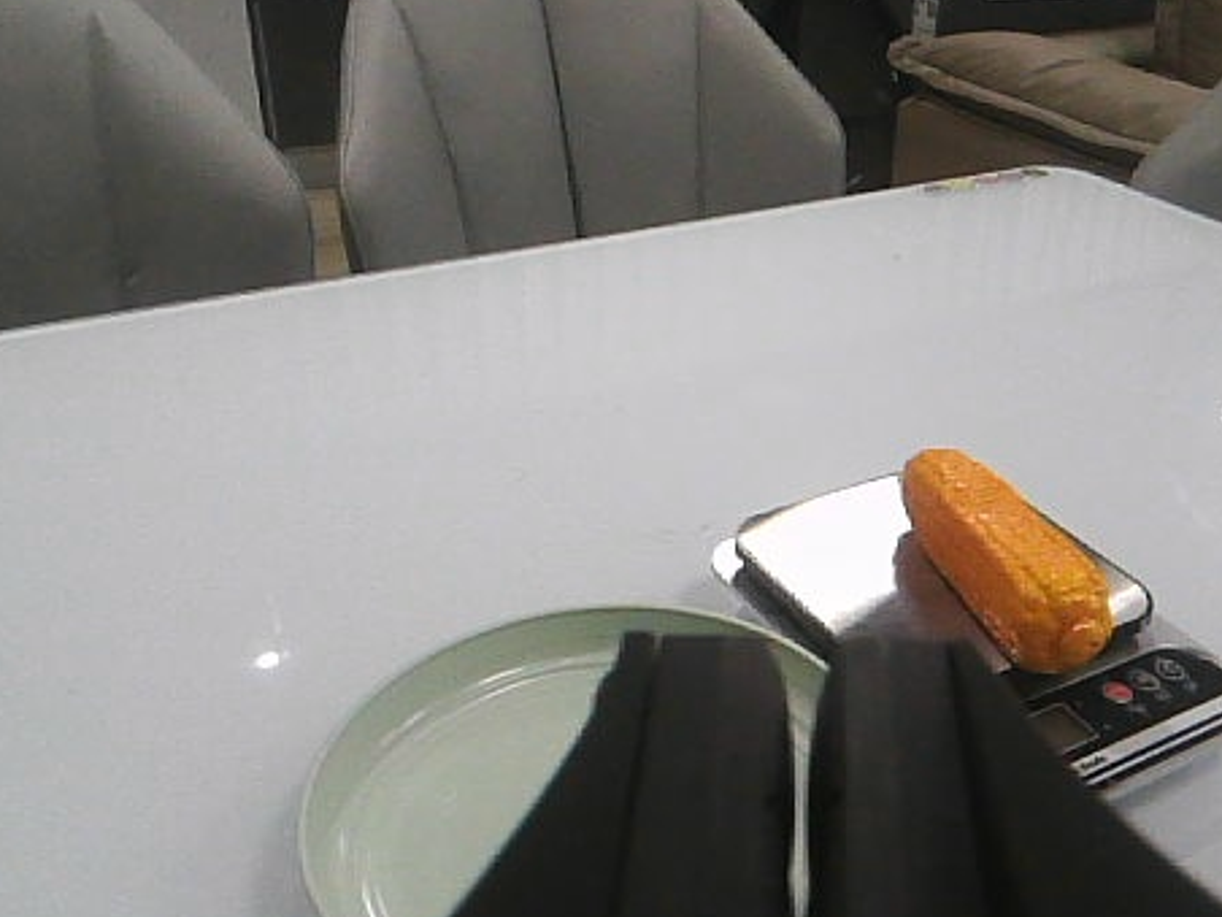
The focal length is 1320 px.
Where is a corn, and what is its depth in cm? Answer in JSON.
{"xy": [1028, 582], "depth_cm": 48.9}
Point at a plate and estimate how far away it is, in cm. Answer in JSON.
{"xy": [433, 772], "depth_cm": 47.5}
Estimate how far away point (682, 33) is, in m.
1.307
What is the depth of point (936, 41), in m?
2.123
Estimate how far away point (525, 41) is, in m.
1.268
